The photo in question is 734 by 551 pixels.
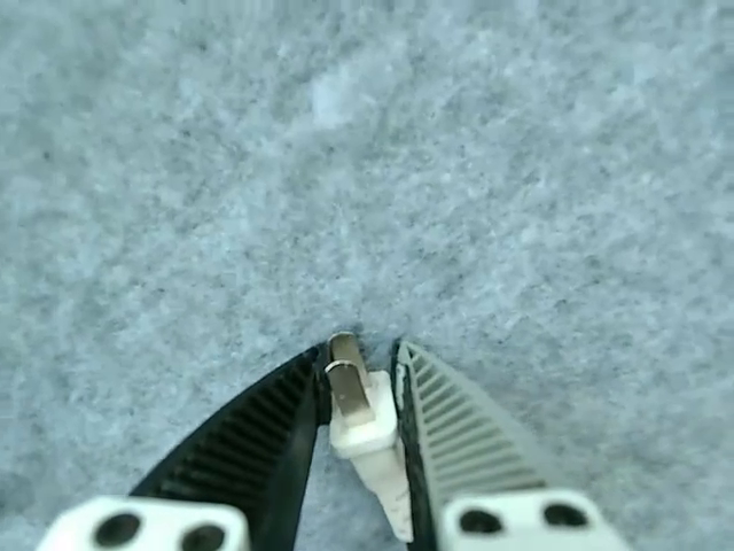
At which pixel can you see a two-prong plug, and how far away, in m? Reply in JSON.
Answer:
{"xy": [365, 428], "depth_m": 0.110}

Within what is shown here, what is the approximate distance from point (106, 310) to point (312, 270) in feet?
0.15

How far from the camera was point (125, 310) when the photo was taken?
0.11m

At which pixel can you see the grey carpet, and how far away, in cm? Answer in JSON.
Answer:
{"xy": [343, 172], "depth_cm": 9.9}

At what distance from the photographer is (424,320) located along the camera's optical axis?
0.11 m

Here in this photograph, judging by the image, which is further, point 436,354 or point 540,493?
point 436,354

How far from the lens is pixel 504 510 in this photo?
7.3 cm

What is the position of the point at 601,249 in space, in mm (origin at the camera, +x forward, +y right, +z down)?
(106, 48, -5)

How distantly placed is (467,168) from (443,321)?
33 mm

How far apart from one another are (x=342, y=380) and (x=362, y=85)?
58mm

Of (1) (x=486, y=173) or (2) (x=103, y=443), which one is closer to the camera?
(1) (x=486, y=173)

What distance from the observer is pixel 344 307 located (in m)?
0.11

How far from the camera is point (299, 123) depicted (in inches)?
3.77

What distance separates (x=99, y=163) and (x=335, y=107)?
46 millimetres

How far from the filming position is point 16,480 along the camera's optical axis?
0.13 meters

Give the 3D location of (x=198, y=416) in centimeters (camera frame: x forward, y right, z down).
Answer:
(12.4, -4.0, 3.3)

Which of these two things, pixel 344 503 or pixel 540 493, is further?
pixel 344 503

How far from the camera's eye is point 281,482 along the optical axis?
0.292 ft

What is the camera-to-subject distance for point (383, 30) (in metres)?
0.09
